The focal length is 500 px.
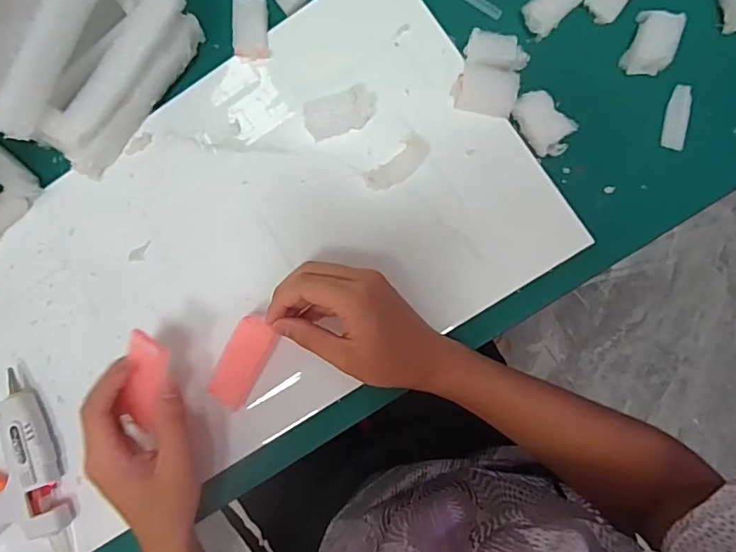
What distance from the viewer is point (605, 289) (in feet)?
3.65

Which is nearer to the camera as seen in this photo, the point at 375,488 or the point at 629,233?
the point at 629,233

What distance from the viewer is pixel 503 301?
1.346 ft

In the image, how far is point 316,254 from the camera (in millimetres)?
420

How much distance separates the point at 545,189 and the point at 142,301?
0.34 meters

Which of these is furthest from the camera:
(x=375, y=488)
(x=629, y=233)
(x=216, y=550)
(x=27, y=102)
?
(x=216, y=550)

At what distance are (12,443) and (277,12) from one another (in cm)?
42.3

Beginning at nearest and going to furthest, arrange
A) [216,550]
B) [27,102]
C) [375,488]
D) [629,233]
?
1. [27,102]
2. [629,233]
3. [375,488]
4. [216,550]

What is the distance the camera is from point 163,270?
0.42 m

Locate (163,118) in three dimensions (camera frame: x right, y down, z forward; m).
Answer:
(-0.180, -0.138, 0.432)

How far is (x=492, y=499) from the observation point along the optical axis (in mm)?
432

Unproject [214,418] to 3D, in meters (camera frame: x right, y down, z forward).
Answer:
(-0.128, 0.118, 0.404)

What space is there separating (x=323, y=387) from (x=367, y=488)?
149 millimetres

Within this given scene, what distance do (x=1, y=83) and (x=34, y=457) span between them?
11.29 inches

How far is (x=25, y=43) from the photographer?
0.34 metres

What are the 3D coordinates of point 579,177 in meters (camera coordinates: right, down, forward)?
(0.166, -0.078, 0.420)

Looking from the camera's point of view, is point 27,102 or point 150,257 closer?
point 27,102

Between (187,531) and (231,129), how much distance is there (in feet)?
1.05

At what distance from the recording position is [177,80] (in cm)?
43.6

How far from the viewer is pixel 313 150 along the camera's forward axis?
0.42 m

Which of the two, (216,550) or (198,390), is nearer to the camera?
(198,390)

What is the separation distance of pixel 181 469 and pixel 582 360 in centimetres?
95.3

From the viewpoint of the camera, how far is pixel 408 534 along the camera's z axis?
354 mm
